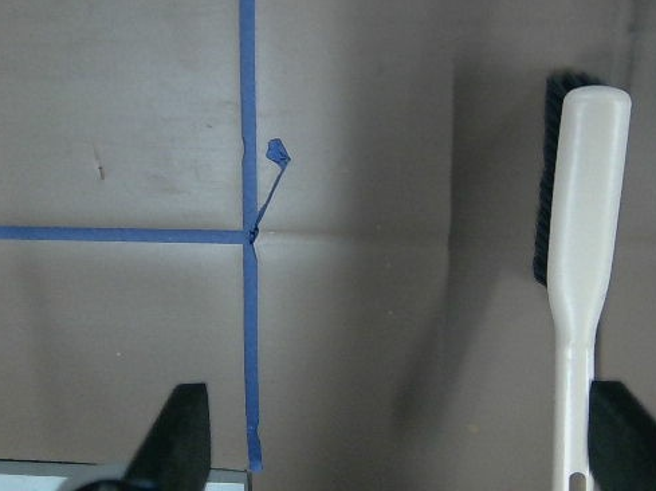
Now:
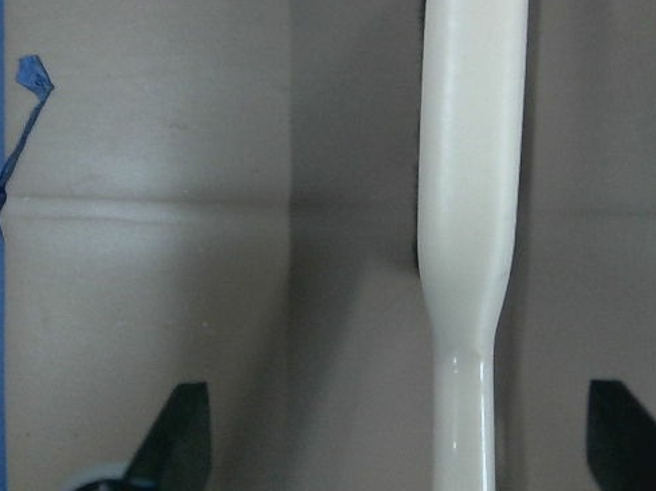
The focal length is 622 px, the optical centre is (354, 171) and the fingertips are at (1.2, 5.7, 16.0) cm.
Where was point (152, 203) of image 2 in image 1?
[355, 232]
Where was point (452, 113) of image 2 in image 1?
[575, 198]
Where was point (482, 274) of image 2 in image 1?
[589, 295]
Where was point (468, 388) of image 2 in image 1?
[578, 367]
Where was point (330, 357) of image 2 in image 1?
[474, 334]
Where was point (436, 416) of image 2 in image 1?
[556, 382]
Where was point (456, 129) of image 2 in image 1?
[578, 207]
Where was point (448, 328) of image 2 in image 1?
[566, 329]
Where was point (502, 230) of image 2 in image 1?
[603, 268]
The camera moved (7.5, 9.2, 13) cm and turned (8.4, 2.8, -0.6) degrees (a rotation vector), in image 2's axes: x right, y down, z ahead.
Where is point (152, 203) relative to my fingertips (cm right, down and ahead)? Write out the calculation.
Match in image 1: (355, 232)
Lens distortion: small
Without the rotation = (355, 232) rotated by (-8.4, -2.8, 0.6) degrees = (323, 326)
Shift in x = 323 − 152 = 171 px
Pixels from centre = 323 − 354 = -31 px
Depth = (focal length × move right − pixels from centre × move ahead) / shift = (622 × 7.5 − (-31) × 13) / 171 = (4665 − (-403)) / 171 = 5068 / 171 = 29.6 cm
Right of the camera = (x − centre x) × depth / focal length = (152 − 354) × 29.6 / 622 = -9.6 cm
Down from the camera = (y − centre y) × depth / focal length = (203 − 171) × 29.6 / 622 = 1.5 cm
From the fingertips = (right, down, depth) − fingertips = (-9.6, 1.5, 29.6) − (1.2, 5.7, 16.0) = (-10.8, -4.2, 13.6) cm
Is that point where the fingertips would close? no
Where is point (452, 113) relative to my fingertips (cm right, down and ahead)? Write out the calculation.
Match in image 1: (575, 198)
Lens distortion: small
Without the rotation = (575, 198) rotated by (-8.4, -2.8, 0.6) degrees = (544, 292)
Shift in y = 292 − 113 = 179 px
Pixels from centre = 292 − 171 = 121 px
Depth = (focal length × move down − pixels from centre × move ahead) / shift = (622 × 9.2 − 121 × 13) / 179 = (5722.4 − 1573) / 179 = 4149.4 / 179 = 23.2 cm
Right of the camera = (x − centre x) × depth / focal length = (452 − 354) × 23.2 / 622 = 3.7 cm
Down from the camera = (y − centre y) × depth / focal length = (113 − 171) × 23.2 / 622 = -2.2 cm
From the fingertips = (right, down, depth) − fingertips = (3.7, -2.2, 23.2) − (1.2, 5.7, 16.0) = (2.5, -7.9, 7.2) cm
Is that point where the fingertips would close? no
